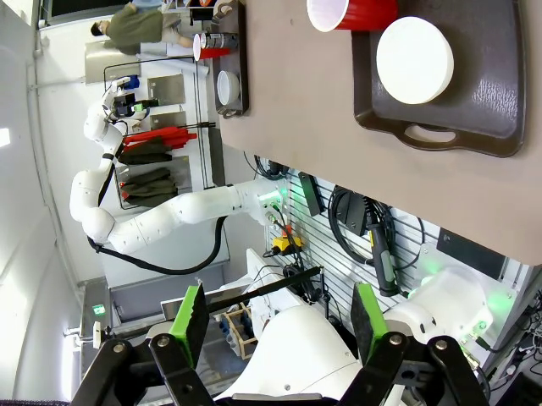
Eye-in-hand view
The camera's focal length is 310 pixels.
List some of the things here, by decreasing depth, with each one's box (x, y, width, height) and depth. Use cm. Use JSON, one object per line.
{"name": "green exit sign", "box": [92, 304, 14, 11], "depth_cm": 367.9}
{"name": "white bowl", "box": [217, 71, 24, 35], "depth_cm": 94.9}
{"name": "red plastic cup", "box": [193, 34, 37, 27], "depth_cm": 91.0}
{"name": "brown plastic tray", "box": [212, 0, 37, 118], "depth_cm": 87.5}
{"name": "metal can", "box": [200, 33, 38, 16], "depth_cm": 85.0}
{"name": "white bowl", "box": [376, 17, 78, 87], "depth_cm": 31.0}
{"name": "brown plastic tray", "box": [352, 0, 173, 157], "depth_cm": 29.4}

